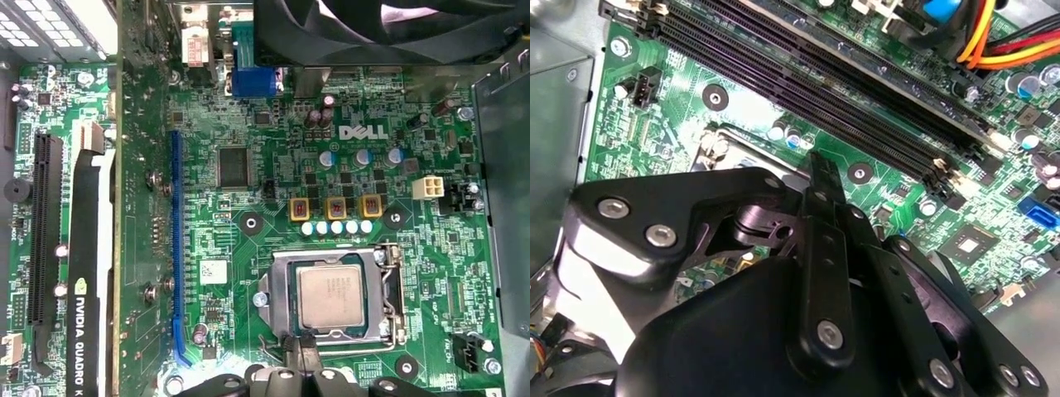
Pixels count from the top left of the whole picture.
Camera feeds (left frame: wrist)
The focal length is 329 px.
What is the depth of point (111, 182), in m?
0.097
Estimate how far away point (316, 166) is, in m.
0.173
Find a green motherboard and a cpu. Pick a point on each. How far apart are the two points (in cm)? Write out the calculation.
Green motherboard: at (273, 124), depth ~ 17.4 cm
Cpu: at (330, 299), depth ~ 16.0 cm
Gap across the image ~ 9.3 cm
Depth gap = 17.4 - 16.0 = 1.4 cm
Straight-line distance = sqrt(gap across the image**2 + depth gap**2) = sqrt(9.3**2 + 1.4**2) = 9.4 cm
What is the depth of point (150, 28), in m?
0.126
